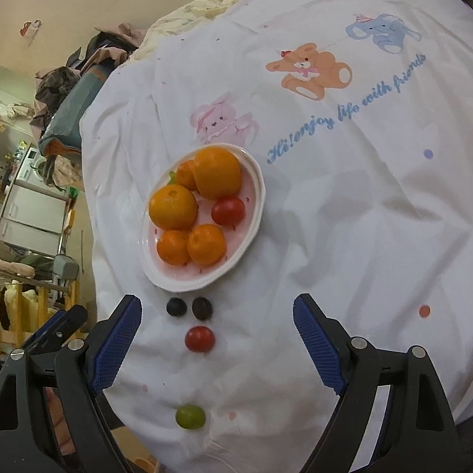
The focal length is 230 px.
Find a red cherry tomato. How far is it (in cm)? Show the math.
Location: (228, 211)
Edge pixels: (211, 211), (245, 211)
Size in pixels = 245 - 211 = 34 px
Real size ~ 3.8 cm
Depth = focal length * real size / size in pixels = 230 * 3.8 / 34 = 25.7 cm
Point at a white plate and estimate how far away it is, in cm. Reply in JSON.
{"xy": [256, 197], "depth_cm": 23.5}
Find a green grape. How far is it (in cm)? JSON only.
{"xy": [190, 416], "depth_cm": 18.5}
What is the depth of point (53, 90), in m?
0.571
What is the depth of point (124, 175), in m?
0.422
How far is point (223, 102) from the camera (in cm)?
32.1
